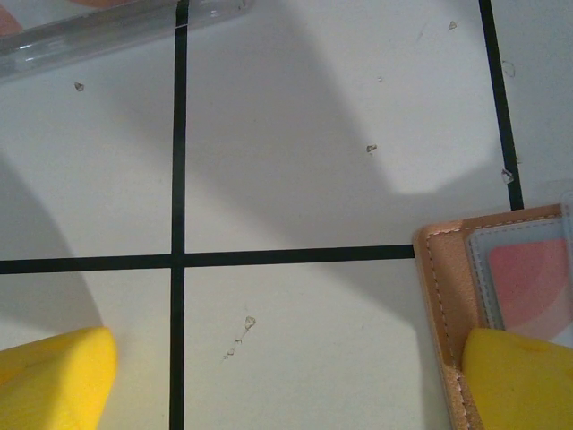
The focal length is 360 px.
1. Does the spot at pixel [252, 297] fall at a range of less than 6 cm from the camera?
No.
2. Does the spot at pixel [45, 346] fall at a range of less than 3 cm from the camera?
No.
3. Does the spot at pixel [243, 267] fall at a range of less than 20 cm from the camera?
Yes.
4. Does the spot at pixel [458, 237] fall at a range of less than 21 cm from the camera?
Yes.
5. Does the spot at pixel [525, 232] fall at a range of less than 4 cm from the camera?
No.
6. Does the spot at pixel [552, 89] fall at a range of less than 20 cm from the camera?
Yes.
